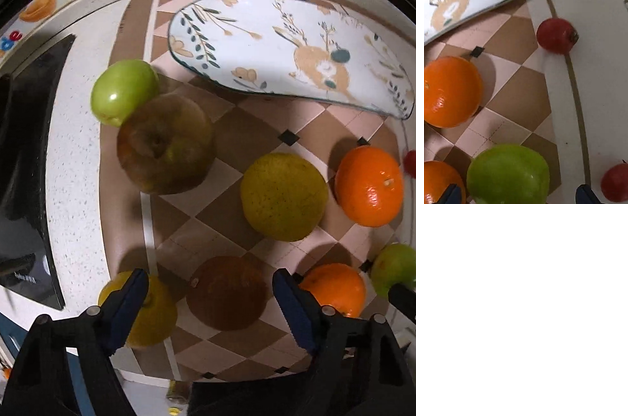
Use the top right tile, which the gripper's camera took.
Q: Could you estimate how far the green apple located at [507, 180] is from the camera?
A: 9.3 centimeters.
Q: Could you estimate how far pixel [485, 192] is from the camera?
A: 9.5 centimeters.
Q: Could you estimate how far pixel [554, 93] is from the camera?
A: 14.1 centimeters.
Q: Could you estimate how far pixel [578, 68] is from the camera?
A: 13.8 centimeters.
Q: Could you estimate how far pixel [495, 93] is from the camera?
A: 15.6 centimeters.
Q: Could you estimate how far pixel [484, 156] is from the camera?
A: 10.6 centimeters.
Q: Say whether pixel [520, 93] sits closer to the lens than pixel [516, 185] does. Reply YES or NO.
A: NO.
